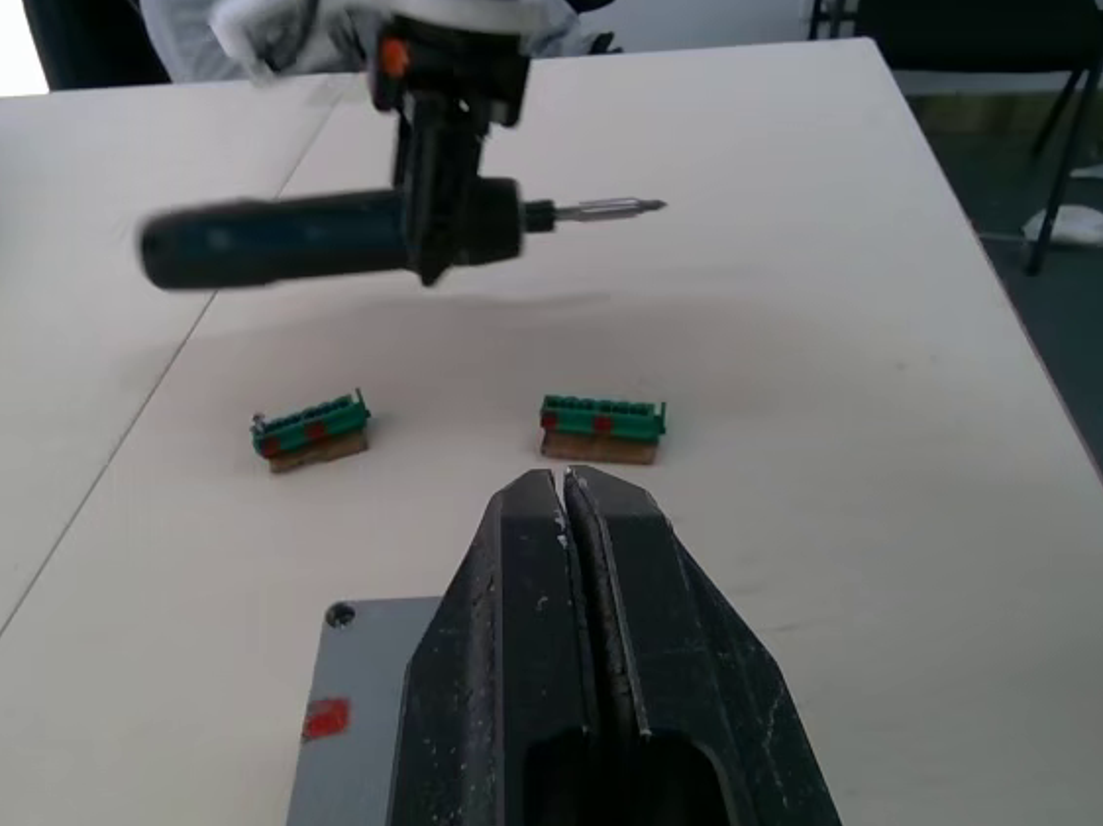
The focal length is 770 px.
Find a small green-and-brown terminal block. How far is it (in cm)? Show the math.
Pixel: (324, 432)
Edge pixels: (253, 447), (368, 418)
Size in pixels = √((368 - 253)² + (447 - 418)²) = 119 px
Real size ≈ 4.6 cm
Depth = focal length × real size / size in pixels = 770 × 4.6 / 119 = 29.8 cm
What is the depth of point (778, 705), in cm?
6.1
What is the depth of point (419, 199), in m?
0.279
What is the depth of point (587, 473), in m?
0.086
